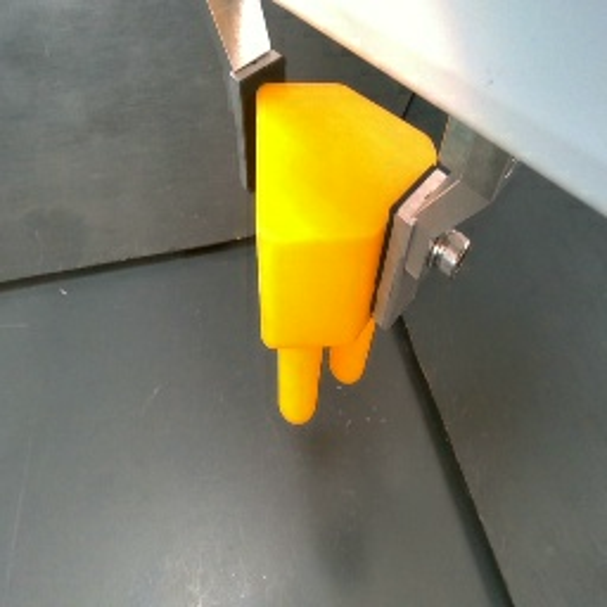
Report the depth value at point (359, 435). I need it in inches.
Point (359, 435) sits about 9.1 in away.

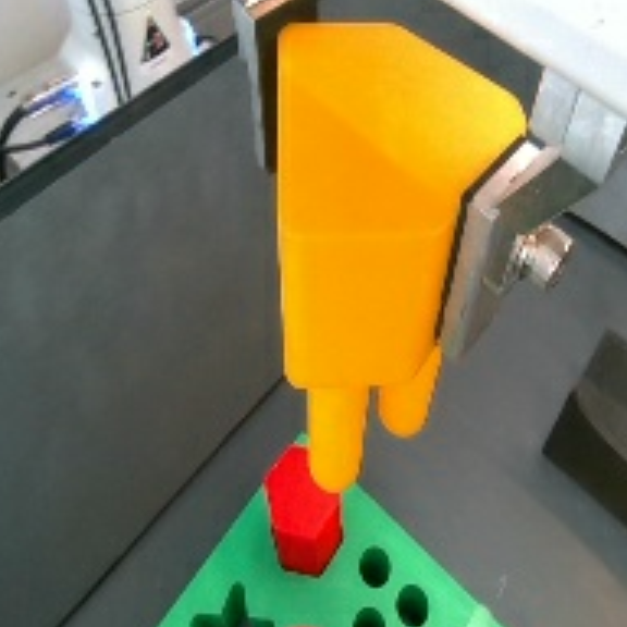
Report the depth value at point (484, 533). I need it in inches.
Point (484, 533) sits about 16.1 in away.

